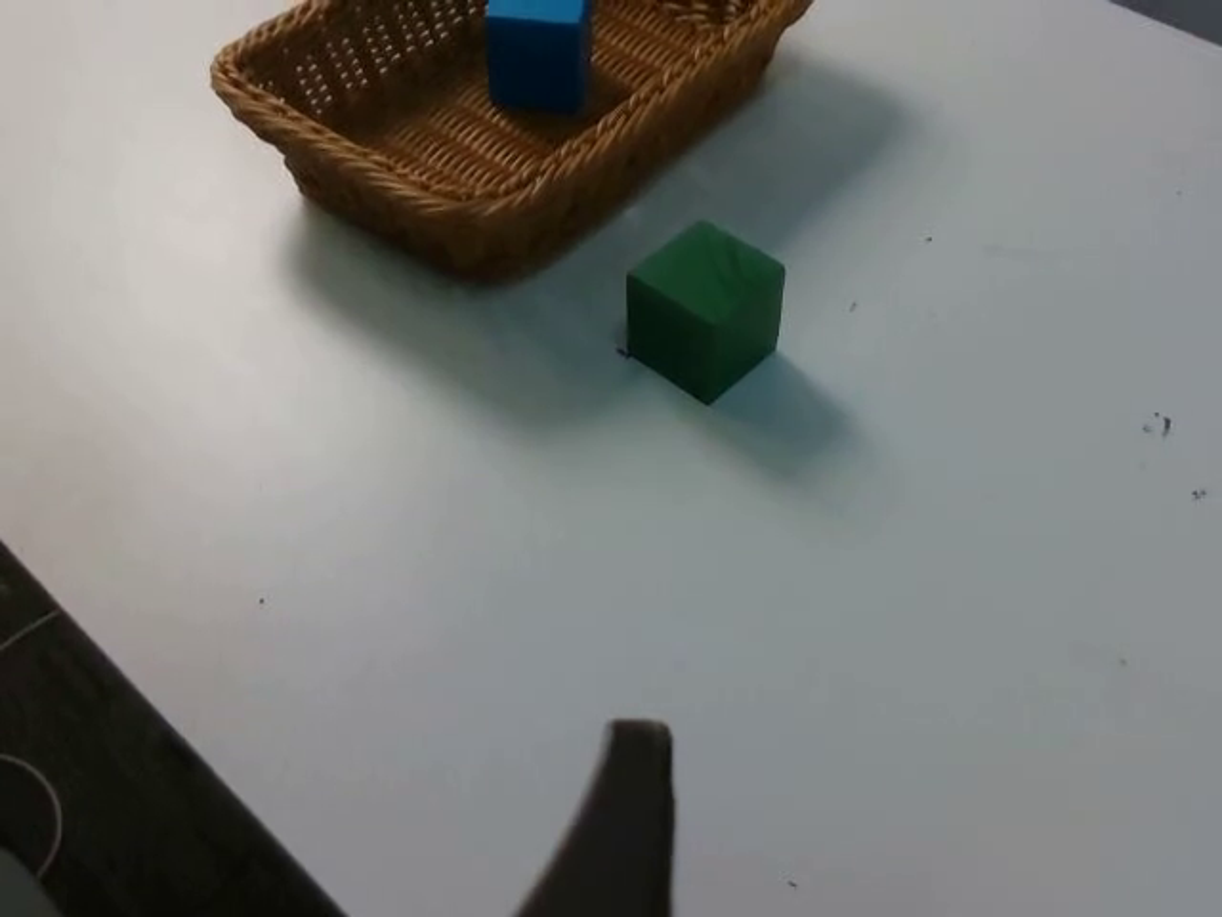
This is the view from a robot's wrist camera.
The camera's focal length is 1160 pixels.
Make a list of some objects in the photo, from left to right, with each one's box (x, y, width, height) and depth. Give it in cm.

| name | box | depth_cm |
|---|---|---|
| brown wicker basket | [212, 0, 599, 279] | 63.7 |
| blue cube | [487, 0, 105, 115] | 60.7 |
| green cube | [626, 222, 159, 181] | 48.4 |

